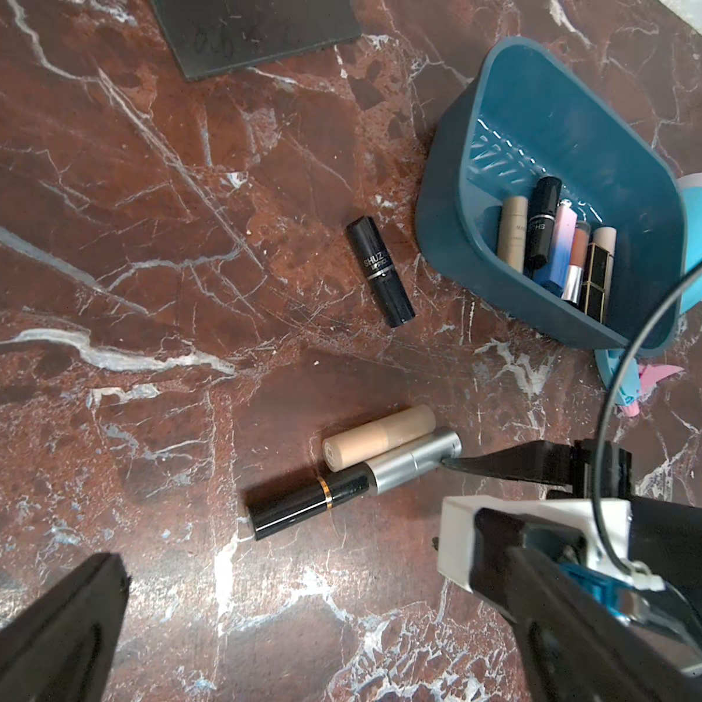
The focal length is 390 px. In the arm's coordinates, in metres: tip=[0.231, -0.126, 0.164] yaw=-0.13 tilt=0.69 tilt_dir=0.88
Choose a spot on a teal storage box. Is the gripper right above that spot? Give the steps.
Teal storage box: pixel (528, 125)
Going straight down, the gripper lands at: (208, 465)
Error right in the picture: about 0.254 m
Error up in the picture: about 0.250 m
Picture right, in the arm's axes = (cos(yaw), sin(yaw)) = (cos(-0.13), sin(-0.13)) = (0.992, -0.130)
Picture up, in the arm's axes = (-sin(yaw), cos(yaw)) = (0.130, 0.992)
Move = error right * picture right + error up * picture up = 0.254 * (0.992, -0.130) + 0.250 * (0.130, 0.992) = (0.284, 0.215) m
Target = tip + move = (0.231, -0.126) + (0.284, 0.215) = (0.515, 0.089) m
Length of the move = sqrt(0.284^2 + 0.215^2) = 0.356 m
Lined up (within 0.02 m)? 0.356 >= 0.02, so no
